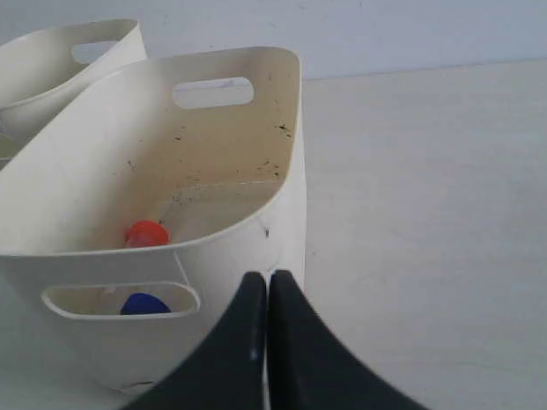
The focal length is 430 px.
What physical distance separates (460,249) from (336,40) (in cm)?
38.1

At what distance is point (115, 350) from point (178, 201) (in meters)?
0.22

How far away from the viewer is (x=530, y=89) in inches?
21.06

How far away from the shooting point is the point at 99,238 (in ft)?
1.16

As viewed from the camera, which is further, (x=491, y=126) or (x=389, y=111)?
(x=389, y=111)

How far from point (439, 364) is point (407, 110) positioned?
34.5 cm

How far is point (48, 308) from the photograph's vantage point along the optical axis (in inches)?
8.79

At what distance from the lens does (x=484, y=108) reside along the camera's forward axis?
0.52m

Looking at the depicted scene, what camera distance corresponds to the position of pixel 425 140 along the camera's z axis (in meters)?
0.48

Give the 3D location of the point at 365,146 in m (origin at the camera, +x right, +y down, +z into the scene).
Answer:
(0.103, -0.066, 0.489)

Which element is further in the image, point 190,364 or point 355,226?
point 355,226

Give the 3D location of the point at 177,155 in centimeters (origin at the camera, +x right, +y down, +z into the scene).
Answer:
(-9.8, -5.1, 44.2)

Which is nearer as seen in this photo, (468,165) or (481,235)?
(481,235)

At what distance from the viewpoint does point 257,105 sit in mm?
403

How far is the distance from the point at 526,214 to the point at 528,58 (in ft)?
1.10

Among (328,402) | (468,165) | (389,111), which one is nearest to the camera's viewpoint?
(328,402)

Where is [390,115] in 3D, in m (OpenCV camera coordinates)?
(0.145, -0.111, 0.537)

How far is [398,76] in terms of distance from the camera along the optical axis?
2.043 feet

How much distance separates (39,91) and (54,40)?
2.74 inches

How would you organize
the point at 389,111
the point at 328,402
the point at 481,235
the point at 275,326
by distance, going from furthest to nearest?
the point at 389,111
the point at 481,235
the point at 275,326
the point at 328,402

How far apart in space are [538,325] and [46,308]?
297mm

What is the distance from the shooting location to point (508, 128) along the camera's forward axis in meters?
0.47

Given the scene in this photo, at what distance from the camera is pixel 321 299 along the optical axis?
33.1 centimetres
